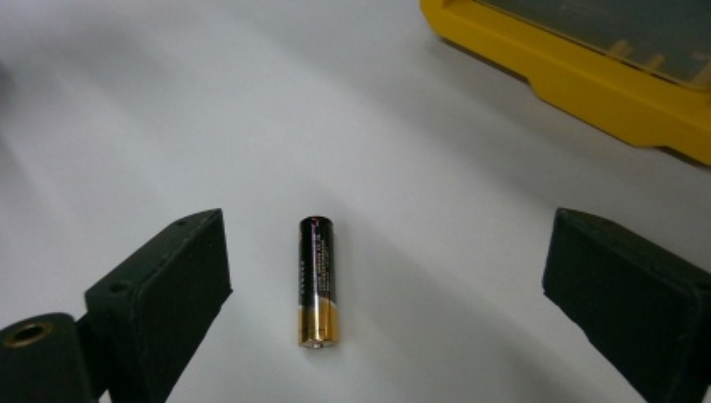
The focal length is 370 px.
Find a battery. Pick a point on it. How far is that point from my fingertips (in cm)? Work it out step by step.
Where the fingertips would meet: at (383, 222), depth ~ 11.2 cm
Battery: at (316, 281), depth ~ 13.3 cm
Ahead = object depth - fingertip depth = 13.3 - 11.2 = 2.1 cm
Right of the fingertips ~ -2.3 cm
Down from the fingertips ~ 2.3 cm
Distance = sqrt(ahead**2 + right**2 + down**2) = sqrt(2.1**2 + (-2.3)**2 + 2.3**2) = 3.9 cm
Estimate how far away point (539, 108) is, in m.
0.18
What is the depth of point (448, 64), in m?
0.20
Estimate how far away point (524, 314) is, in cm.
13.1
